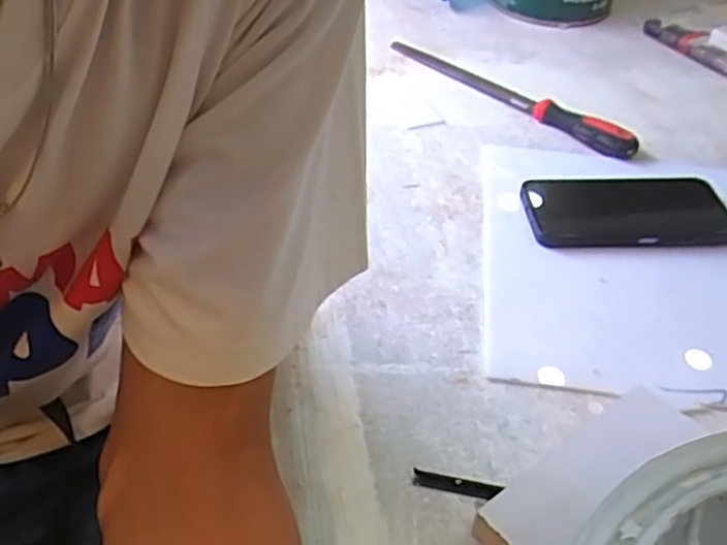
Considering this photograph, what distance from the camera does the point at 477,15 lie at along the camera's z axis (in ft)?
3.009

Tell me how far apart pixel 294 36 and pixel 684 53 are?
2.533 feet

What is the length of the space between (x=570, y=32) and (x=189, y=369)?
0.769 meters

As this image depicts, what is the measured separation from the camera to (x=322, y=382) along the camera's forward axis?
17.51 inches

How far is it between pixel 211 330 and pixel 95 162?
73 millimetres

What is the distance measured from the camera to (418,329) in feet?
1.585

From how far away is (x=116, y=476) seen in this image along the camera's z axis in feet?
0.931

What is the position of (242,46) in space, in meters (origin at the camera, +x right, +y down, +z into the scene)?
(-0.041, -0.076, 0.226)

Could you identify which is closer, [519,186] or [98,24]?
[98,24]

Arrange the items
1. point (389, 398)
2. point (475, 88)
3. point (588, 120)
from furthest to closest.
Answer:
point (475, 88) > point (588, 120) > point (389, 398)

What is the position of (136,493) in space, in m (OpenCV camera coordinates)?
(-0.091, 0.089, 0.271)

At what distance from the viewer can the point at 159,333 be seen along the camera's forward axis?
0.839 feet

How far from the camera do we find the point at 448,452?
1.351ft

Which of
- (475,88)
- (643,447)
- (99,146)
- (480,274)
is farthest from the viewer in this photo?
(475,88)

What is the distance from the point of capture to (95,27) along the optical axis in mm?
196

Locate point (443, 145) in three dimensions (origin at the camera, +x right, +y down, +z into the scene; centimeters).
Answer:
(7.9, -12.7, 66.8)

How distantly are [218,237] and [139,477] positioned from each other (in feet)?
0.352

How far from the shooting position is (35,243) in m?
0.244

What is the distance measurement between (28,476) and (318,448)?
184mm

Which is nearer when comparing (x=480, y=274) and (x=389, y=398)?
(x=389, y=398)

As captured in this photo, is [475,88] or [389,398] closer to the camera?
[389,398]

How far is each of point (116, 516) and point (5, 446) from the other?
0.201 metres

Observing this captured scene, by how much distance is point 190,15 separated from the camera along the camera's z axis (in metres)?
0.209
